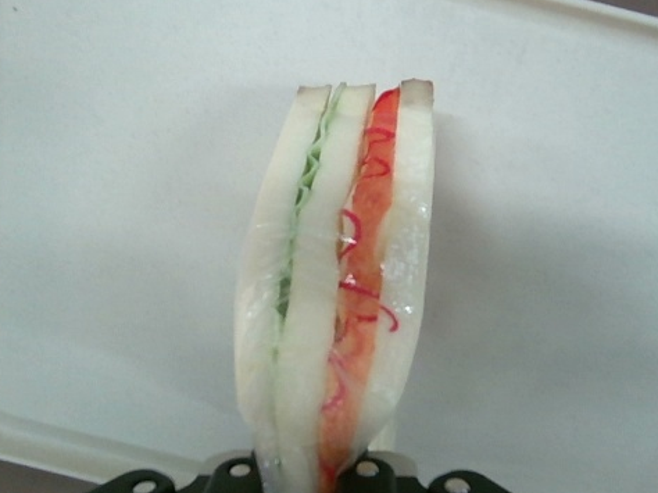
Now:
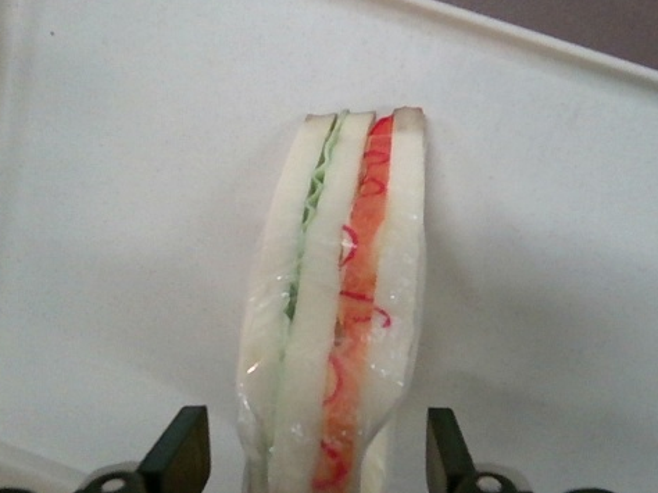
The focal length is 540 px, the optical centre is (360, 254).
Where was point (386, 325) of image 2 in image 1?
moved
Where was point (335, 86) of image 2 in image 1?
[297, 40]
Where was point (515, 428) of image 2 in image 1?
[494, 348]
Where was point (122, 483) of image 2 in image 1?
on the gripper
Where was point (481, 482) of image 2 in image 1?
on the gripper
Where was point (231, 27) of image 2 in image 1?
out of view
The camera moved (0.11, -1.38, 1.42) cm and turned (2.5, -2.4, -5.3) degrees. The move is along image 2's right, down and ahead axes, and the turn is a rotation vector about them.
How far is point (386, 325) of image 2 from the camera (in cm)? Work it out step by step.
Same point in image 1: it moved, so can't triangulate
Depth by eye ≈ 14.5 cm
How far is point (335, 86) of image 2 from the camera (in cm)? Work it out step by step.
Same point in image 1: (297, 40)
Lens distortion: small
Without the rotation = (297, 40) rotated by (-2.5, 2.4, 5.3) degrees = (339, 64)
Shift in y = 64 - 86 = -22 px
Pixels from centre = 64 - 254 = -190 px
Depth = (focal length * move down - pixels from centre * move ahead) / shift = (540 * (-1.38) - (-190) * 1.42) / (-22) = (-745.2 - (-269.8)) / (-22) = -475.4 / (-22) = 21.6 cm
